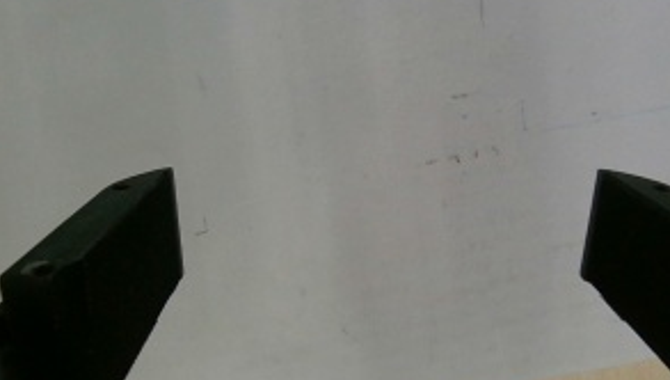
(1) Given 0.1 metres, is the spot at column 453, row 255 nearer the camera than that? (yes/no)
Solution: No
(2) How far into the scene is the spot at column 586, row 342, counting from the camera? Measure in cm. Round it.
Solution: 24
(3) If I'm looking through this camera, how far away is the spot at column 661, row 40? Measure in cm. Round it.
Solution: 21
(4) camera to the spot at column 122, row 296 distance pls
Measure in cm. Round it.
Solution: 8
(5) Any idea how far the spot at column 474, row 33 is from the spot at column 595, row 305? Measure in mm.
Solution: 139
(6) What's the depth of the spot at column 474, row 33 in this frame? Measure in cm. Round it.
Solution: 21
